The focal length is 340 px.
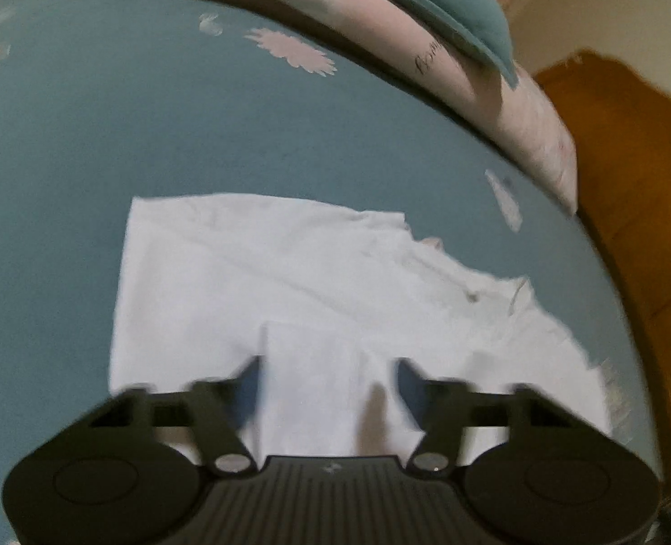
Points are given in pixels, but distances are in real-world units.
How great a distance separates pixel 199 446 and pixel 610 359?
63.6cm

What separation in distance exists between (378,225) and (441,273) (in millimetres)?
67

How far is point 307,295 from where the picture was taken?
18.7 cm

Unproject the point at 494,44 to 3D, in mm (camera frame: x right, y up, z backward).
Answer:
(295, 426, -471)

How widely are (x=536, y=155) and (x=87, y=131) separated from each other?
0.813 m

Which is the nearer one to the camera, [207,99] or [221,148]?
[221,148]

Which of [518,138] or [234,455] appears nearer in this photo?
[234,455]

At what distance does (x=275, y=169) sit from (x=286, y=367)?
15.4cm

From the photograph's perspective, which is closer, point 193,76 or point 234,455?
point 234,455

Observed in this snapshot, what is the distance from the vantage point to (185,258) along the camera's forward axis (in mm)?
162

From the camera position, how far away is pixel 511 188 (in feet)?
1.785

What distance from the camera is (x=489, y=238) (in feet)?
1.201

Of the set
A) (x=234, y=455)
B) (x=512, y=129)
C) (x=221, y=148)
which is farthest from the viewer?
(x=512, y=129)

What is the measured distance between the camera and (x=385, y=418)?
164 mm

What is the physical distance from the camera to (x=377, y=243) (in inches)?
9.51

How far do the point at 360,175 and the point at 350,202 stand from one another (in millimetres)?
47

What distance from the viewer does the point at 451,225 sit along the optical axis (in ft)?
1.090

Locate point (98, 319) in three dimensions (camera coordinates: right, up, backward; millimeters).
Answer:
(-110, -21, -128)

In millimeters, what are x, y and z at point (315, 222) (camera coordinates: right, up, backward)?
(-13, 34, -226)

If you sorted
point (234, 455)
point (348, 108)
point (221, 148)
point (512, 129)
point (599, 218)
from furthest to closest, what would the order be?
point (599, 218), point (512, 129), point (348, 108), point (221, 148), point (234, 455)

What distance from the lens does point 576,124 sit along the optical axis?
0.907m

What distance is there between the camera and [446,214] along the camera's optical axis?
13.43 inches

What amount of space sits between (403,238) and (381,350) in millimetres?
101
